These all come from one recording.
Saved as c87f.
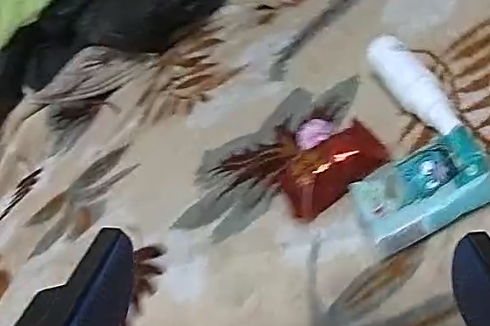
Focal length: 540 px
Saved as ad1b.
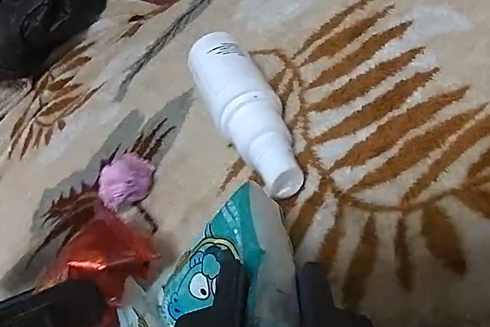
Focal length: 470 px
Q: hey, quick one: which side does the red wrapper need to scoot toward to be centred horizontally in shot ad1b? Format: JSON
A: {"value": "right"}
